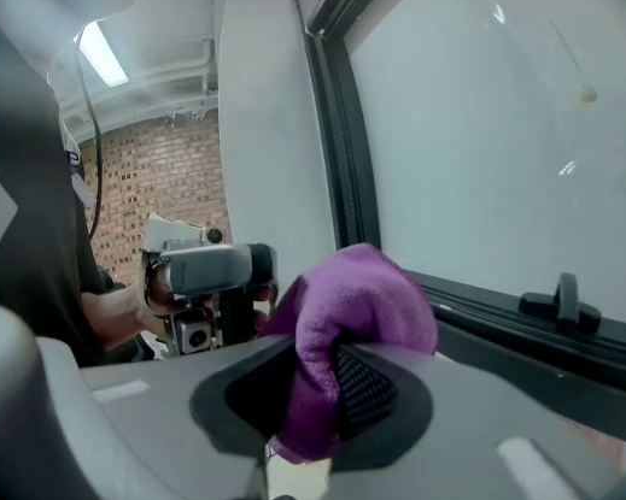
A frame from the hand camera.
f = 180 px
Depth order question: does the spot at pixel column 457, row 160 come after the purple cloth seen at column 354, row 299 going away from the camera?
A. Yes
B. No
A.
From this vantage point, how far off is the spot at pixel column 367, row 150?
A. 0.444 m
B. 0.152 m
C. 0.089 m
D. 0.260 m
A.
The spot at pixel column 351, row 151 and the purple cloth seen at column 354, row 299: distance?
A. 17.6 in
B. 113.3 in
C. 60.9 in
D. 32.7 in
A.
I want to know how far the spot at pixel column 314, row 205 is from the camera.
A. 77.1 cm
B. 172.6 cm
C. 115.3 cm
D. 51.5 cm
D.
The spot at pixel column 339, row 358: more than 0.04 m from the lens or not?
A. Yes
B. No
A.
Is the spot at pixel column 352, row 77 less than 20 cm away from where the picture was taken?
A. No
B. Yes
A.
